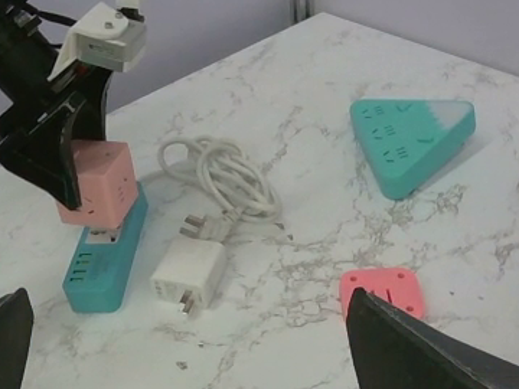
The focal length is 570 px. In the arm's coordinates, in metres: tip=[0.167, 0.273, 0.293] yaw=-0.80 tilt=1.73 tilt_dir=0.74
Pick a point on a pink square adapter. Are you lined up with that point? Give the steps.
Pink square adapter: pixel (108, 190)
Spot straight below the gripper: below the picture
Offset right in the picture ≈ -0.098 m
Offset up in the picture ≈ 0.298 m
Picture right, in the arm's axes = (cos(yaw), sin(yaw)) = (cos(-0.80), sin(-0.80)) = (0.697, -0.717)
Picture up, in the arm's axes = (-sin(yaw), cos(yaw)) = (0.717, 0.697)
Move = offset right * picture right + offset up * picture up = -0.098 * (0.697, -0.717) + 0.298 * (0.717, 0.697) = (0.145, 0.278) m
New position = tip + move = (0.167, 0.273) + (0.145, 0.278) = (0.312, 0.551) m
Distance to move = sqrt(0.145^2 + 0.278^2) = 0.314 m
Lined up (within 0.02 m)? 0.314 >= 0.02, so no
